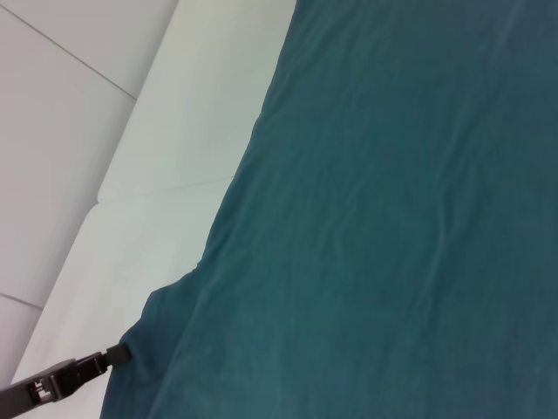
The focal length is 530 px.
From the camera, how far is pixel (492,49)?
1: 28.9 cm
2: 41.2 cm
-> 2: 41.2 cm
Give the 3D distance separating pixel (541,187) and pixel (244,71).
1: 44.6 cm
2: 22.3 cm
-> 1: 44.6 cm
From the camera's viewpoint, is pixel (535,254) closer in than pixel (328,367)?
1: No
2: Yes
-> 2: Yes
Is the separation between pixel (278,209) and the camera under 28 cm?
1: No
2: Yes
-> 1: No
